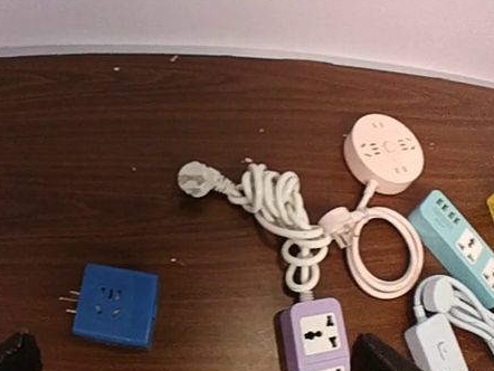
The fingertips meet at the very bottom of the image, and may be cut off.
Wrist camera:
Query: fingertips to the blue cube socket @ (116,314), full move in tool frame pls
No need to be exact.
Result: Left by 59 millimetres, down by 127 millimetres, forward by 132 millimetres.
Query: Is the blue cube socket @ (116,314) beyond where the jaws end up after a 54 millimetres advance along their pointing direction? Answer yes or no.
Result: Yes.
